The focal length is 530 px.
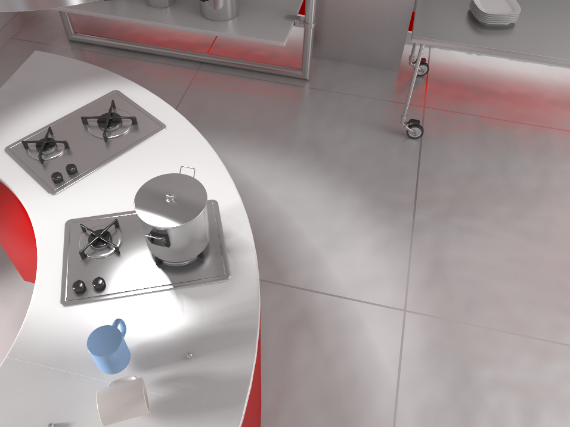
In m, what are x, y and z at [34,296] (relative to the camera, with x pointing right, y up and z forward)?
(-0.67, -0.22, 1.41)

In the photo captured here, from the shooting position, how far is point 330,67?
3591mm

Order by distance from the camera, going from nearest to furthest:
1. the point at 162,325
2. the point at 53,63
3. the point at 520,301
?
the point at 162,325, the point at 53,63, the point at 520,301

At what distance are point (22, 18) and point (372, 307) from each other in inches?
126

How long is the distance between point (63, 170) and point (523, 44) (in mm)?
2213

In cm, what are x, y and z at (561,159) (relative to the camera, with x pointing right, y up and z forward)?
(161, 31, 309)

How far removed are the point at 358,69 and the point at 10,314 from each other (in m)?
2.55

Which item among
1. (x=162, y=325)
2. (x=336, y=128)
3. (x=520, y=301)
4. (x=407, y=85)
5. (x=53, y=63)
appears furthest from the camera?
(x=407, y=85)

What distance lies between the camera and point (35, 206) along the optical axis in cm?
161

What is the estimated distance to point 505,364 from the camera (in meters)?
2.27

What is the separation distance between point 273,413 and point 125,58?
8.47 ft

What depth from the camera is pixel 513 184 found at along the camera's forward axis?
2.95m

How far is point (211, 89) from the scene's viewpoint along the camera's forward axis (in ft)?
11.2

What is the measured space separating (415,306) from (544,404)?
0.64 metres

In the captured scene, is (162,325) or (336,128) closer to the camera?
(162,325)

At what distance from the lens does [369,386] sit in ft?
7.17

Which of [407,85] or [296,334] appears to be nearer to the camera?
[296,334]

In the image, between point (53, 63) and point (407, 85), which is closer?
point (53, 63)

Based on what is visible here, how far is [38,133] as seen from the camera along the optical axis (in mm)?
1811

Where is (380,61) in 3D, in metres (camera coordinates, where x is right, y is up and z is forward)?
(0.64, 1.02, 3.56)

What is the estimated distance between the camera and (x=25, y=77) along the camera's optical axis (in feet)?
6.59

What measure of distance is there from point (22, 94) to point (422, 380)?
1.93m

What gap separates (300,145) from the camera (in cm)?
310
